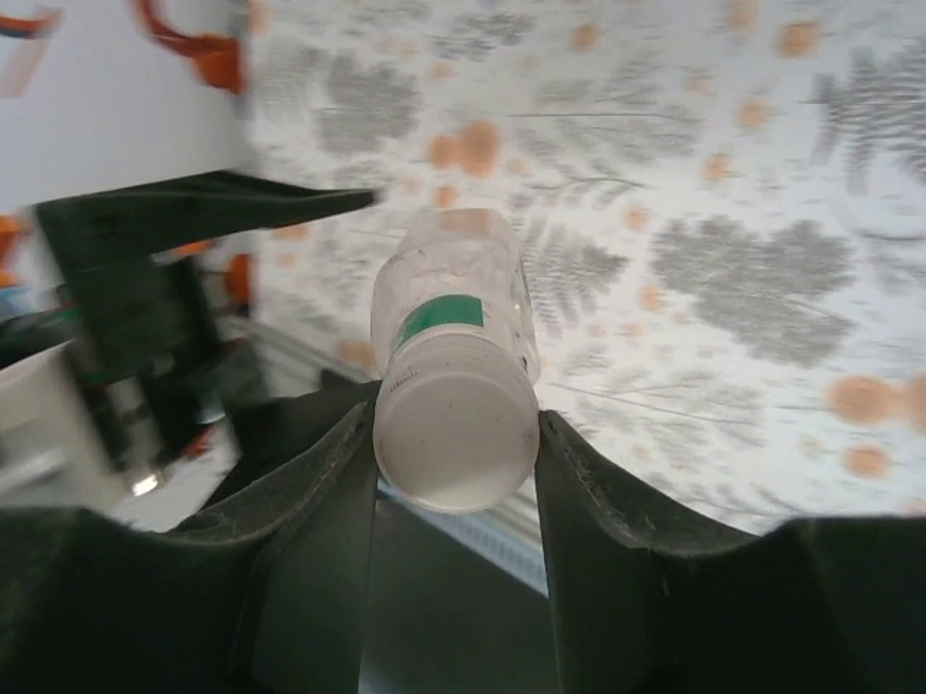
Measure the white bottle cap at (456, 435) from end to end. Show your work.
Real span ≈ 4.4 cm
Endpoints: (456, 334), (456, 512)
Apparent span = 512 − 334 = 178 px
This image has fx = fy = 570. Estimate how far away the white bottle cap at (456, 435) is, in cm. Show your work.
Depth = focal length × real span / apparent span = 570 × 4.4 / 178 = 14.1 cm
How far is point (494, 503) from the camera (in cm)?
13.9
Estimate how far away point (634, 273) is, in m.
0.413
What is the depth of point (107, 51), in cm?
62.2
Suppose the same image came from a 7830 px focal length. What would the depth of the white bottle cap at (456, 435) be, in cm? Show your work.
Depth = focal length × real span / apparent span = 7830 × 4.4 / 178 = 193.6 cm
